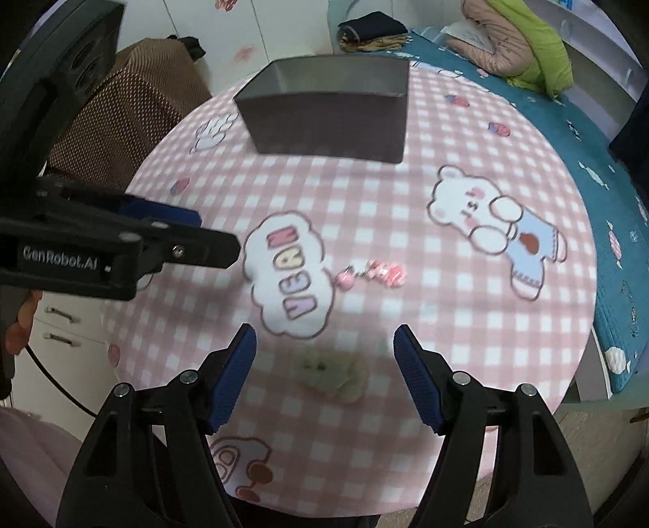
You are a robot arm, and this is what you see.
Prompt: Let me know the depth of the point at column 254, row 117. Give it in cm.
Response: 18.4 centimetres.

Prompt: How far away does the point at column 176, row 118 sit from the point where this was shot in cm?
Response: 50.8 centimetres.

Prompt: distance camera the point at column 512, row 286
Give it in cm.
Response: 13.9 centimetres.

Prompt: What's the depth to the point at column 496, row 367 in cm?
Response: 12.1 centimetres.

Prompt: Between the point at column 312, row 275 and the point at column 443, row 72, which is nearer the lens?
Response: The point at column 312, row 275.

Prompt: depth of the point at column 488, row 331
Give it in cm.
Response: 13.1 centimetres.

